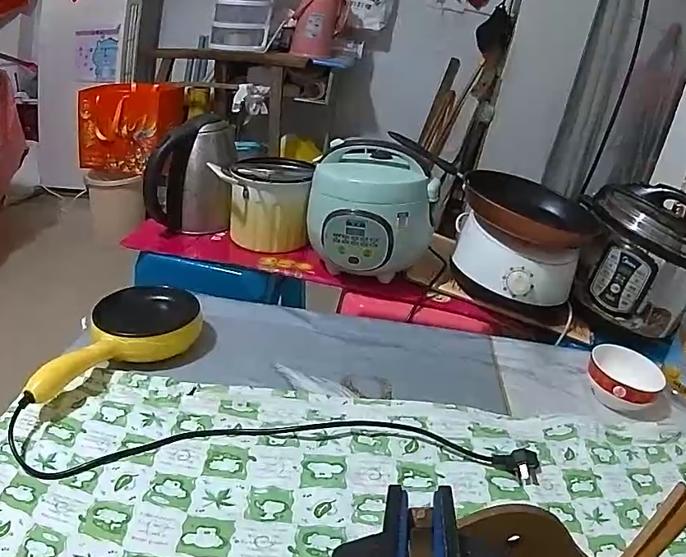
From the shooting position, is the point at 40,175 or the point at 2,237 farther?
the point at 40,175

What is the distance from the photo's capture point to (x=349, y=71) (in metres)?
2.219

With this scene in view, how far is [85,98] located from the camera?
1.705 m

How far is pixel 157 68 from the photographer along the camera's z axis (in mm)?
2115

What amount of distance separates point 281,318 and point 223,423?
0.264m

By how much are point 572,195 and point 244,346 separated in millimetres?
1912

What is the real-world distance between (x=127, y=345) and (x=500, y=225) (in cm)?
57.4

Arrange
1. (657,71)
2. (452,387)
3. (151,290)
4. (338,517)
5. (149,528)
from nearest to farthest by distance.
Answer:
(149,528), (338,517), (452,387), (151,290), (657,71)

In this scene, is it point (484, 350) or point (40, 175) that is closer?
point (484, 350)

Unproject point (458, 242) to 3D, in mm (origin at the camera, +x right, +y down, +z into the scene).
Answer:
(203, -67, 889)

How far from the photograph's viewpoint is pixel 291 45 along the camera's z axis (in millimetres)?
1875

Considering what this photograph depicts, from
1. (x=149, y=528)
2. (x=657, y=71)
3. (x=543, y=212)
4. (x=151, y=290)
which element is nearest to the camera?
(x=149, y=528)

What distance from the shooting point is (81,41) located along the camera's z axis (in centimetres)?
190.5

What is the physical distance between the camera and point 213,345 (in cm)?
65.5

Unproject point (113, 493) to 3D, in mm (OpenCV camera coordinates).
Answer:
(-213, 179, 391)

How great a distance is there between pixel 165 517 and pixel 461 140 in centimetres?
214.5

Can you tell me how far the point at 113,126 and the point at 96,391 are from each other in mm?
1505

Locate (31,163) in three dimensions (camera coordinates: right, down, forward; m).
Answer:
(-1.627, -0.666, 2.239)

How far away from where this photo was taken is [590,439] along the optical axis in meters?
0.542

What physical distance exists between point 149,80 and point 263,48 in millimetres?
668

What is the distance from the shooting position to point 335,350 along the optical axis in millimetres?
681

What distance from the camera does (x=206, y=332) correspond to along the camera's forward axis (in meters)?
0.687

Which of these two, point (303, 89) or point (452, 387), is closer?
point (452, 387)
